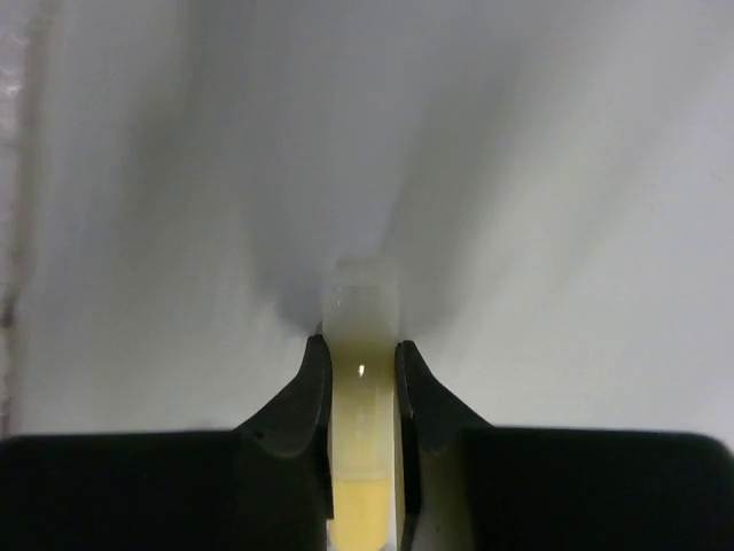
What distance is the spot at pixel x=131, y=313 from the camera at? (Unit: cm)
14.2

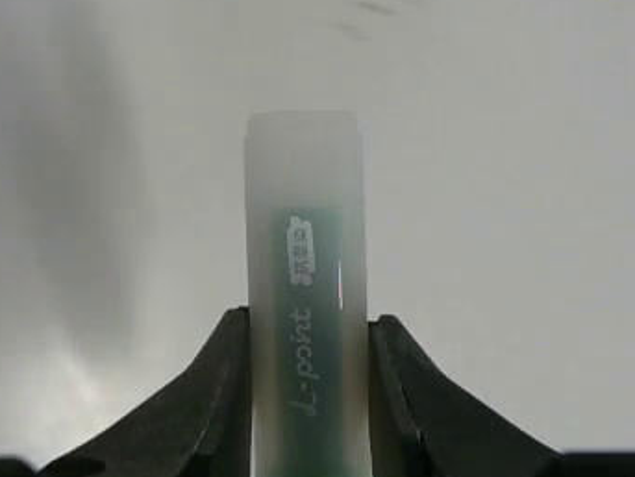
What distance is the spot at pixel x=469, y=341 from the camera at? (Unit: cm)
35.7

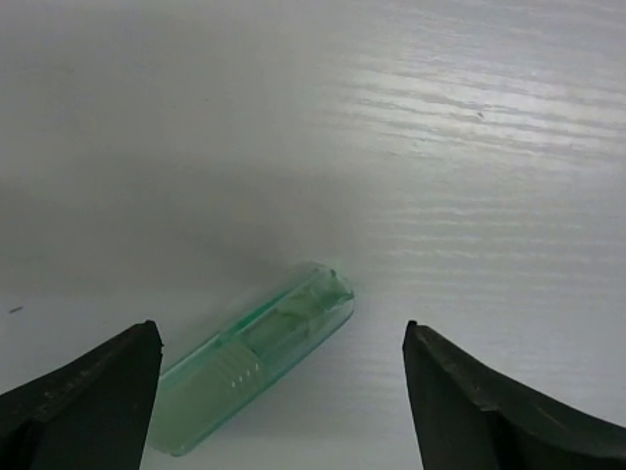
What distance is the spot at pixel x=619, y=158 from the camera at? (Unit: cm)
17.9

